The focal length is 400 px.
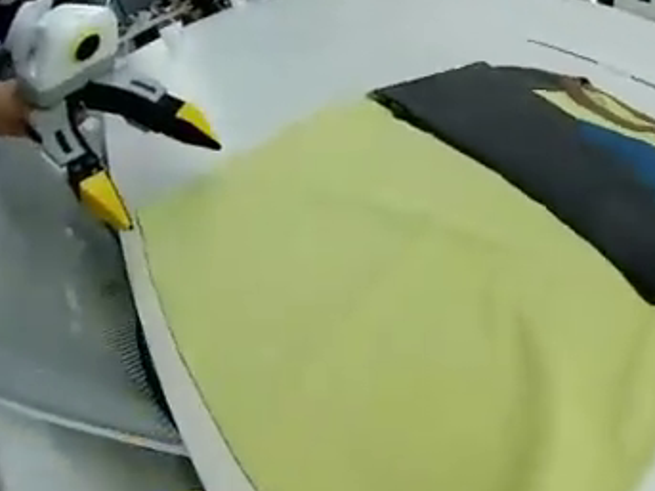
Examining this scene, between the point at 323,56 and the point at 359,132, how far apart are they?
0.912ft

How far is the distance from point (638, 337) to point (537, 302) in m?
0.055

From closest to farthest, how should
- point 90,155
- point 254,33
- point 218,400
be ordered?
point 218,400 → point 90,155 → point 254,33

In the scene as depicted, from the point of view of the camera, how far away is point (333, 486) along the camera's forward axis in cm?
13.5

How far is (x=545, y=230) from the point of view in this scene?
0.680 feet

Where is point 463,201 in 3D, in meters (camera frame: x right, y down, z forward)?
(0.083, -0.029, 0.239)

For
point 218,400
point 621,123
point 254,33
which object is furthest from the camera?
point 254,33

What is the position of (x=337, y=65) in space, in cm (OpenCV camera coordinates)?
(0.6, -23.6, 49.2)

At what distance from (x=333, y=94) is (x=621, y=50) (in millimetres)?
464

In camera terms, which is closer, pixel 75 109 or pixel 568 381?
pixel 568 381

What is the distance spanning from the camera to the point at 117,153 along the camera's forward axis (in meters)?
0.466

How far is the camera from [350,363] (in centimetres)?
17.4

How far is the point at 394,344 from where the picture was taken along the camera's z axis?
17.6 centimetres

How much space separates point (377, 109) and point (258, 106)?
14.8 centimetres

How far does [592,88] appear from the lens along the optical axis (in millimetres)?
338

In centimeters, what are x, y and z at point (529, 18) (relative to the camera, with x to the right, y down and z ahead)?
(35.3, -45.2, 60.8)

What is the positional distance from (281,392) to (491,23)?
0.674 m

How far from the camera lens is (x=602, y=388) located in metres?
0.133

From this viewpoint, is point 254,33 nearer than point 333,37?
No

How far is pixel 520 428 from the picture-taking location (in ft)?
0.435

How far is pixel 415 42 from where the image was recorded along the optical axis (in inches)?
20.57

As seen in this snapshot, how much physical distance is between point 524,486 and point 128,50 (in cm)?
546.6

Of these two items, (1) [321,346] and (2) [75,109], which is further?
(2) [75,109]
